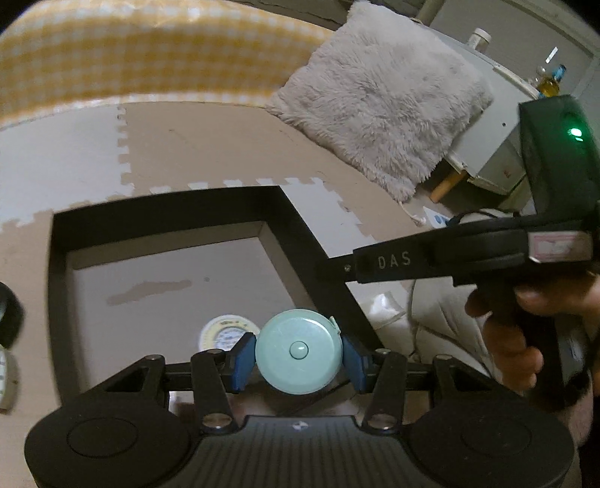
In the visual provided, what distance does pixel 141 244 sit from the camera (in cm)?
21.4

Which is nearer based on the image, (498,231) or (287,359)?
(498,231)

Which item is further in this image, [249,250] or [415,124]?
[415,124]

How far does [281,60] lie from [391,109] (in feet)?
0.831

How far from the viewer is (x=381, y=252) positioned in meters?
0.134

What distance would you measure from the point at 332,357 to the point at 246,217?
172 millimetres

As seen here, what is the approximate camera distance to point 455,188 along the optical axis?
2.236 feet

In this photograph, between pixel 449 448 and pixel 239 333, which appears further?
pixel 239 333

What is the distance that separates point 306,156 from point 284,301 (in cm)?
31.3

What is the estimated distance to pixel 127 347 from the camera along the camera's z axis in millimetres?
175

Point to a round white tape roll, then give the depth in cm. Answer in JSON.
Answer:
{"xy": [224, 330], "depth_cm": 19.7}

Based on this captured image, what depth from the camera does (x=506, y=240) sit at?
88 millimetres

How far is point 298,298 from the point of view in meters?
0.253

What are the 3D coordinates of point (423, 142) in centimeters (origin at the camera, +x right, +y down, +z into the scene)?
(23.5, -24.8, 44.9)

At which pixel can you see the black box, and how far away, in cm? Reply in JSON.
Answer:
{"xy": [168, 216], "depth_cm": 21.1}

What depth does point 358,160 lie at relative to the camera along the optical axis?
19.30 inches

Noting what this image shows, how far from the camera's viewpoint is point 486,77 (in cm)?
38.0

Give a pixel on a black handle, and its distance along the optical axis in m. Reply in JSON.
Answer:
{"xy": [431, 259], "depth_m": 0.111}

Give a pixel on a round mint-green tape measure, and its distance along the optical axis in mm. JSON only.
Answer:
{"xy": [297, 351], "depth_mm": 133}

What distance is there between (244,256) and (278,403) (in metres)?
0.141

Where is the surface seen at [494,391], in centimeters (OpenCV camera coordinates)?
(5.8, 3.5, 6.3)
